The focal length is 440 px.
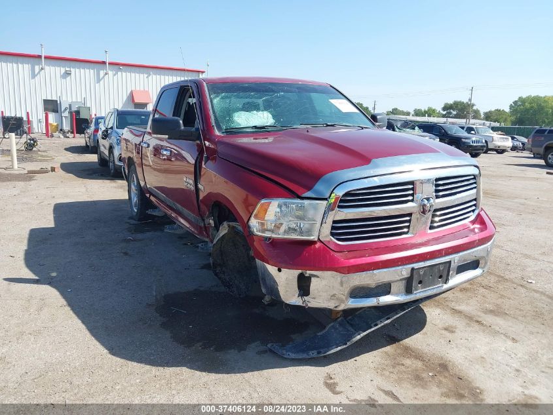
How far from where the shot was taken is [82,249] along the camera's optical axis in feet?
18.3

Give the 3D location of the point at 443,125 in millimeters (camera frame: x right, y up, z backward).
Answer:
(9260, 4530, -24616)

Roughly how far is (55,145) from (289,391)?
75.1 ft

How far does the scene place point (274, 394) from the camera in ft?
8.96

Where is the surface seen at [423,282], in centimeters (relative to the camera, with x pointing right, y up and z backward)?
(98, -50, -296)

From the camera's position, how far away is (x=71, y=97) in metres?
31.3

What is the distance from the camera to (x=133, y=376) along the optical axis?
2.89 meters

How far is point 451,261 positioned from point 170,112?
367 cm

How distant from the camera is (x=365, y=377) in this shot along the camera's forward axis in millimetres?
2928

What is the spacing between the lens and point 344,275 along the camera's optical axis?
274cm

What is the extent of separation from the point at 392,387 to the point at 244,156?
1878mm

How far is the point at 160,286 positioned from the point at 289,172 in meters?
2.20

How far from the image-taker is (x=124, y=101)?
3327 centimetres

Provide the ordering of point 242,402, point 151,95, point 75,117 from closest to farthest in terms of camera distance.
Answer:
1. point 242,402
2. point 75,117
3. point 151,95

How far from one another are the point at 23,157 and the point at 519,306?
1687 centimetres

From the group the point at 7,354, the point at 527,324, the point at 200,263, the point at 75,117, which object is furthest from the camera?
the point at 75,117

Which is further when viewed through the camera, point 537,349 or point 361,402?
point 537,349

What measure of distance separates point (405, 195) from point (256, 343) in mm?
1540

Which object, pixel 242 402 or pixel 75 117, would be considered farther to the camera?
pixel 75 117

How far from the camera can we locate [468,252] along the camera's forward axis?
10.5 feet

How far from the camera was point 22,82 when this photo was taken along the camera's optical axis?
97.2 feet

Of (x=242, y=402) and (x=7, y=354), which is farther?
(x=7, y=354)

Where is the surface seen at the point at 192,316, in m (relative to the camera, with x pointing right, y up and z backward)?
(-0.71, -0.93, -3.77)
